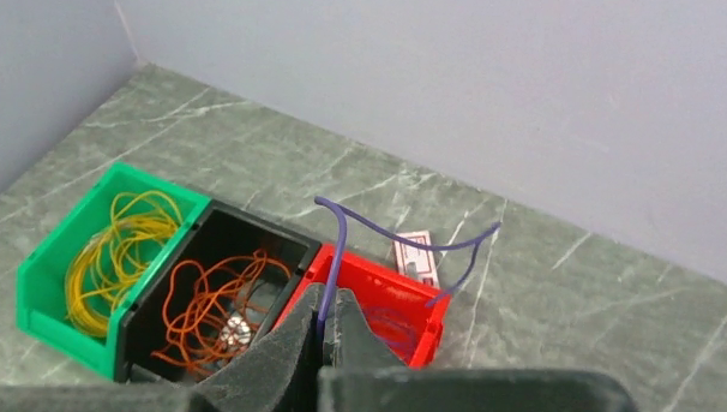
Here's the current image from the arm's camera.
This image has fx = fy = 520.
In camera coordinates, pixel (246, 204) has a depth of 58.8 cm.
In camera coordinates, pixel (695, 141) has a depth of 42.6 cm.
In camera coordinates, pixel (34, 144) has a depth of 65.5 cm.
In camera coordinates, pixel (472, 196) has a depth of 58.3 cm.
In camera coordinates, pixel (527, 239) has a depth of 54.6 cm.
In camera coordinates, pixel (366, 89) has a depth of 57.4 cm.
